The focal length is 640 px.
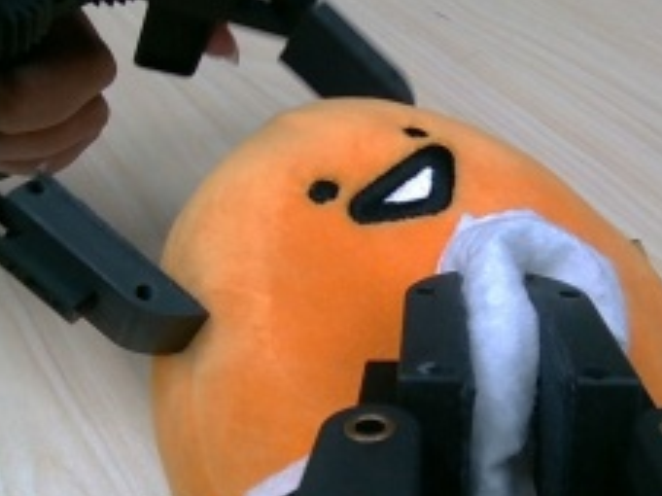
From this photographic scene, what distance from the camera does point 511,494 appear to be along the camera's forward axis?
0.078 meters

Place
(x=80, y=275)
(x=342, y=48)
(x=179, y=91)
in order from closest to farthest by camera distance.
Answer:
(x=80, y=275) < (x=342, y=48) < (x=179, y=91)

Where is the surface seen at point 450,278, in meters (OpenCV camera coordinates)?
(0.018, 0.005, 0.094)

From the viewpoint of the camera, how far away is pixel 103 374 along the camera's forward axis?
0.743ft

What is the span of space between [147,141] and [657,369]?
265mm

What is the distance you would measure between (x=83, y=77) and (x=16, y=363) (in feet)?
0.355

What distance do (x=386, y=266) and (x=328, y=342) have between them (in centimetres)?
1.7

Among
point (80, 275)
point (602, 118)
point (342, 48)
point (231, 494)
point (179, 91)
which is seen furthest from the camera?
point (179, 91)

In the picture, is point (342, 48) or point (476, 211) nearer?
point (476, 211)

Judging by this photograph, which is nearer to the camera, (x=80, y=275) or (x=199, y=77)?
(x=80, y=275)

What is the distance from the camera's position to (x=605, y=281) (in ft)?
0.340

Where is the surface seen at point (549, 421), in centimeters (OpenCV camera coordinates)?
(2.7, 2.2, 7.6)

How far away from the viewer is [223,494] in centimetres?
9.6

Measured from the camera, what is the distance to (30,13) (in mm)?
154

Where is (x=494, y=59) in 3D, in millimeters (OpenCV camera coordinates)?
(90, -103, 343)

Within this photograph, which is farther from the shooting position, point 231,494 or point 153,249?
point 153,249

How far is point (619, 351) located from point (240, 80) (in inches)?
11.90

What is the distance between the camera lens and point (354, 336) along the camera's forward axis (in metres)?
0.100

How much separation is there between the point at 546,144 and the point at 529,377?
0.231 meters

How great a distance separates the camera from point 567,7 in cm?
37.8

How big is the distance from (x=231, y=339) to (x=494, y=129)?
23.0 cm

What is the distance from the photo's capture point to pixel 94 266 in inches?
5.03

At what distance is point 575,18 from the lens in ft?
1.203
